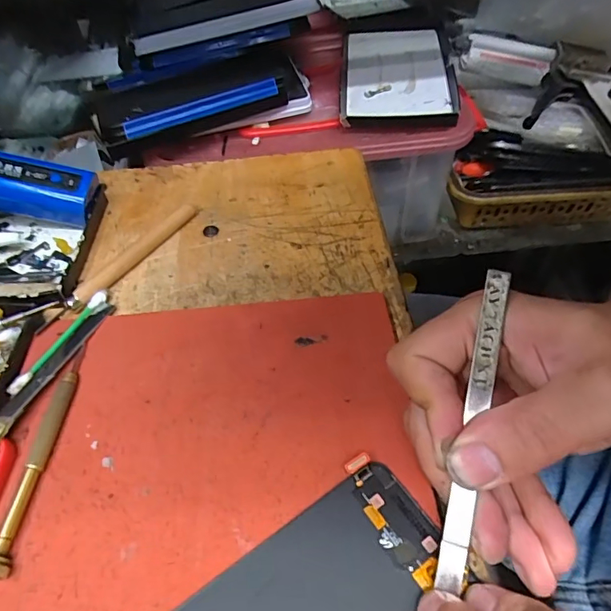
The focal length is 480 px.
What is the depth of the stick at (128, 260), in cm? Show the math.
Edge pixels: (75, 300), (197, 207)
Real span parallel to the image plane ~ 9.8 cm
Apparent span = sqrt((197 - 75)**2 + (300 - 207)**2) = 153 px
Depth = focal length * real span / apparent span = 480 * 9.8 / 153 = 30.7 cm
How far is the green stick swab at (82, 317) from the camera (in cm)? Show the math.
Edge pixels: (7, 391), (108, 292)
Real span parallel to the image plane ~ 7.8 cm
Apparent span = sqrt((108 - 7)**2 + (391 - 292)**2) = 141 px
Depth = focal length * real span / apparent span = 480 * 7.8 / 141 = 26.6 cm
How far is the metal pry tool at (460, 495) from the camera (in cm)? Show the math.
Edge pixels: (501, 270), (447, 594)
Real span parallel to the image plane ~ 12.5 cm
Apparent span = sqrt((501 - 447)**2 + (594 - 270)**2) = 328 px
Depth = focal length * real span / apparent span = 480 * 12.5 / 328 = 18.3 cm
